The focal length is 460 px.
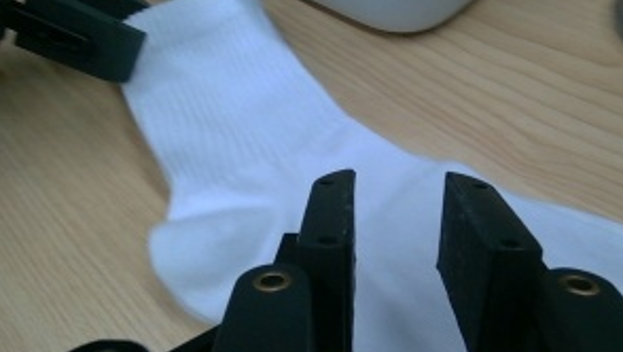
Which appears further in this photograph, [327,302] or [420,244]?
[420,244]

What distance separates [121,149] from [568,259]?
0.18 metres

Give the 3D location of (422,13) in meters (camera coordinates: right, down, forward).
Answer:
(0.049, -0.071, 0.201)

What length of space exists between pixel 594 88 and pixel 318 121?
11.4 cm

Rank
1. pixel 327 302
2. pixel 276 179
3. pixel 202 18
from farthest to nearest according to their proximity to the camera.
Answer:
pixel 202 18 > pixel 276 179 > pixel 327 302

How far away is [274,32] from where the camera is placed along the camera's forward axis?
8.66 inches

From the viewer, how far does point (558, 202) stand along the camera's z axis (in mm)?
152

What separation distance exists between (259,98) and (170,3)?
2.65 inches

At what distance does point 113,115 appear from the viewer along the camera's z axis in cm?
21.7

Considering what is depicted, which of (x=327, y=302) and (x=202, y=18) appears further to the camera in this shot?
(x=202, y=18)

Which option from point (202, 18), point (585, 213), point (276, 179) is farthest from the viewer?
point (202, 18)

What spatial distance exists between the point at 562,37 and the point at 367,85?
91 millimetres

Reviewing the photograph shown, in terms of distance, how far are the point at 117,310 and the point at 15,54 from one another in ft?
0.56

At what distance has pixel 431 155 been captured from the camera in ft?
0.57

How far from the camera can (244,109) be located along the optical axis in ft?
0.65

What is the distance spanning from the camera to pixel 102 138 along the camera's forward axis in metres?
0.21

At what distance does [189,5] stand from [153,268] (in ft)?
0.41

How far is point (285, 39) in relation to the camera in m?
0.23

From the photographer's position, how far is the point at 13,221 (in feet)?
0.62

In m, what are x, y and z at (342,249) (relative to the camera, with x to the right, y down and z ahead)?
(0.005, 0.012, 0.073)

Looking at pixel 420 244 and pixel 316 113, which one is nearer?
pixel 420 244

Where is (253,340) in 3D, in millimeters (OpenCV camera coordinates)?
(-7, 21, 58)

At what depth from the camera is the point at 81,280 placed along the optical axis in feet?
0.55
